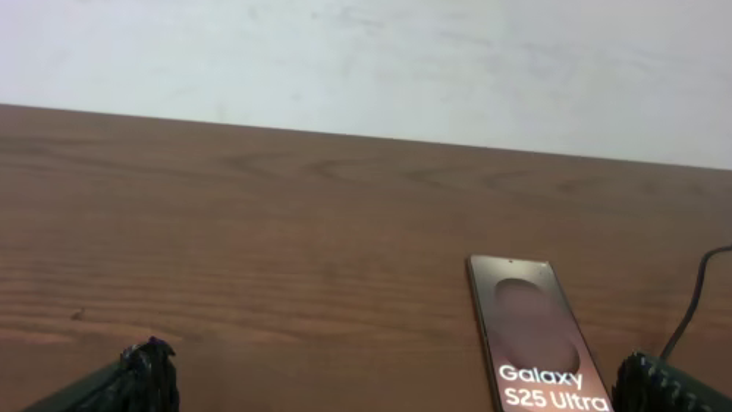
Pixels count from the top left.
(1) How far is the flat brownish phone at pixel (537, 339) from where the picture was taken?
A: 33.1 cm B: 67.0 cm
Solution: A: 33.1 cm
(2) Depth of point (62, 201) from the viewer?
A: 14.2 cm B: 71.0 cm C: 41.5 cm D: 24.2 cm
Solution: C: 41.5 cm
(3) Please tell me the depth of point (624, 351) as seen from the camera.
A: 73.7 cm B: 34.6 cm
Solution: B: 34.6 cm
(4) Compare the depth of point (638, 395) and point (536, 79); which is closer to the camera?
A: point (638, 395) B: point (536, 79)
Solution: A: point (638, 395)
